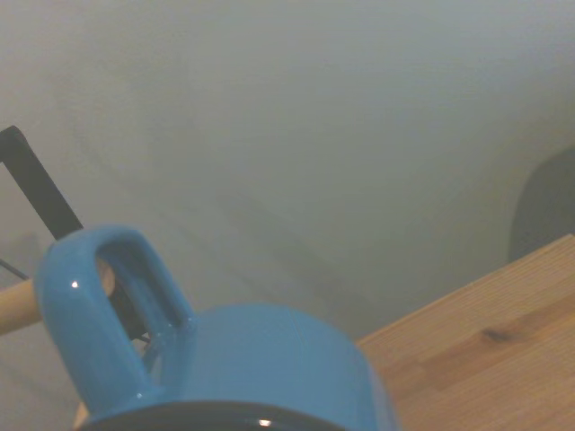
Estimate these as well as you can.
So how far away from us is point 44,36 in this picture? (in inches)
Approx. 23.3 inches
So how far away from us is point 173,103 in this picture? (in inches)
Approx. 25.8 inches
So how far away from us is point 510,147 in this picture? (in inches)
Approx. 31.9 inches
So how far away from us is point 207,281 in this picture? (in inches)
Approx. 30.6 inches
